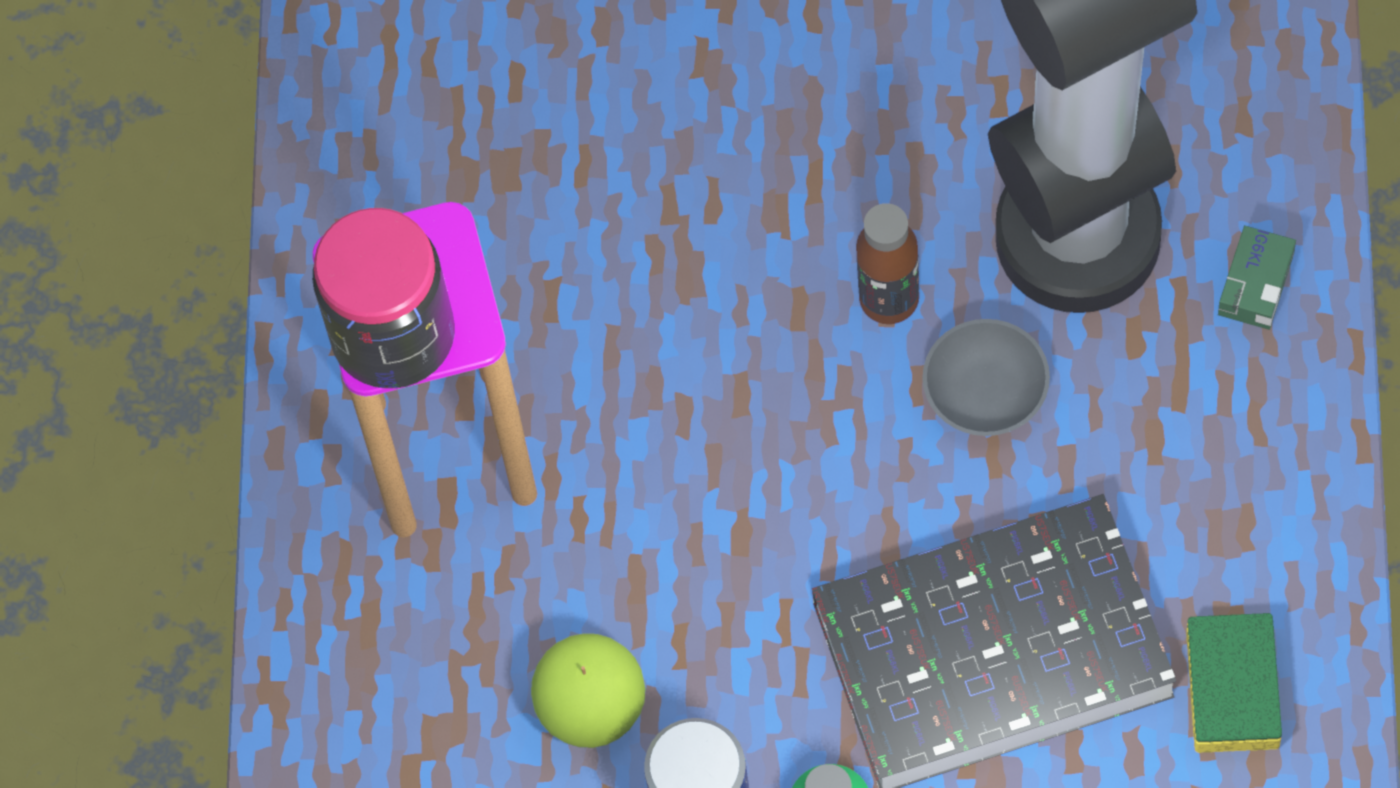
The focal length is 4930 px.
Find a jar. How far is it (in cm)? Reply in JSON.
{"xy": [383, 298], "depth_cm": 306.4}
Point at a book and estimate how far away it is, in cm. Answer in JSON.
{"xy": [993, 643], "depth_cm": 332.1}
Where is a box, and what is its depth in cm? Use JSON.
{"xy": [1256, 277], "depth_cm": 342.4}
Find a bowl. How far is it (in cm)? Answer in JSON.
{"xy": [986, 377], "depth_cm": 342.8}
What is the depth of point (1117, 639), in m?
3.318
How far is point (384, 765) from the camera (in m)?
3.346
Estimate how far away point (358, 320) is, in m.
3.070
